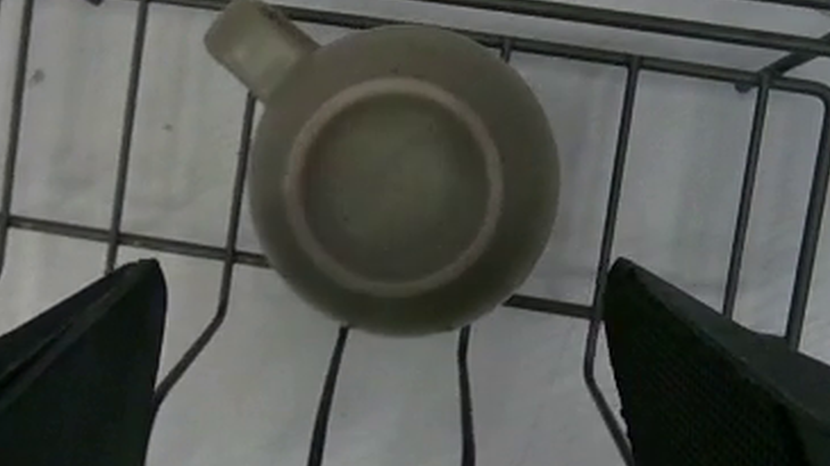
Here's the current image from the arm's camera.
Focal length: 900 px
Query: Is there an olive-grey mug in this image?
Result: Yes
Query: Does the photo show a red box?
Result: No
